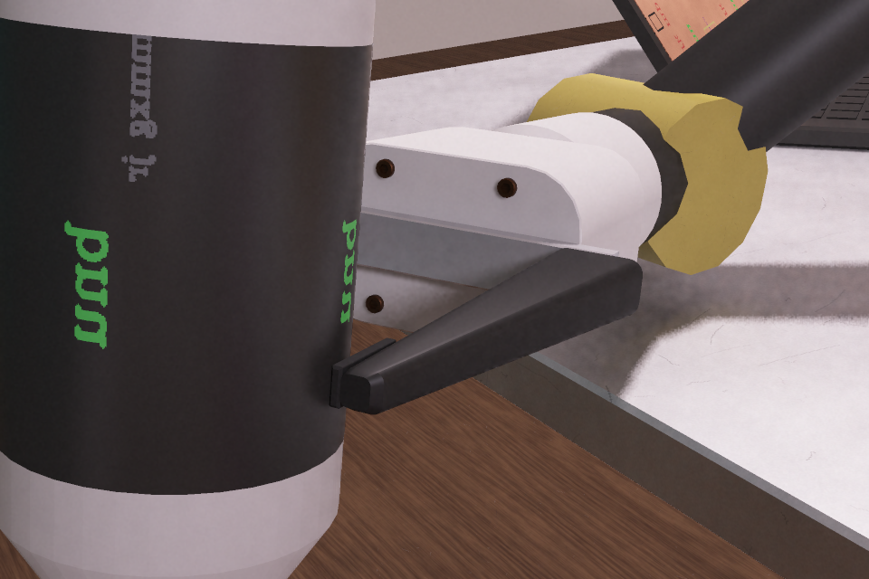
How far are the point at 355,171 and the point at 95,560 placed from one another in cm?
7.3

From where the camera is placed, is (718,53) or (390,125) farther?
(390,125)

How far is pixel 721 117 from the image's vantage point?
44.9 cm

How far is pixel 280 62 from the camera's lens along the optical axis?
0.172 m

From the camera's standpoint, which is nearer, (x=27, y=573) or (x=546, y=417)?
(x=546, y=417)

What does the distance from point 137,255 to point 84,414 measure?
0.027 metres

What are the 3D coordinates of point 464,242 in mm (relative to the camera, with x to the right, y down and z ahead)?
(8, -12, 298)

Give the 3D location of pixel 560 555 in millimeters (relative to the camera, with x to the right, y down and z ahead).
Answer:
(164, 344, 1546)

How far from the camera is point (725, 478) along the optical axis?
353mm

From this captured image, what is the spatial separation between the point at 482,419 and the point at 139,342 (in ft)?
5.740

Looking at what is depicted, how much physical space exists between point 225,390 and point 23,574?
1525 millimetres

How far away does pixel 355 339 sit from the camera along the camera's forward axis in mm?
2237

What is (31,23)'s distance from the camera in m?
0.170

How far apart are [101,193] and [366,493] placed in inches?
62.07

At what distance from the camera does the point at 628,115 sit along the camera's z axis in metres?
0.433

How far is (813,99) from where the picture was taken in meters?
0.460

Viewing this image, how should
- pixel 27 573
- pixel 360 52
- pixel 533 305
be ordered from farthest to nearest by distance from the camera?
pixel 27 573 → pixel 533 305 → pixel 360 52

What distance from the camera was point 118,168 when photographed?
17.0 cm

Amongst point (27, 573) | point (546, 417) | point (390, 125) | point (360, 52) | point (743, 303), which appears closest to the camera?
point (360, 52)

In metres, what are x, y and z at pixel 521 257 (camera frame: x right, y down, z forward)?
(0.021, -0.008, 0.293)

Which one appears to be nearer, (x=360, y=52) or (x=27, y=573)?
(x=360, y=52)

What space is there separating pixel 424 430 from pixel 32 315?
172.1 centimetres

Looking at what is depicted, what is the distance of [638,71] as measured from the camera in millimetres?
892
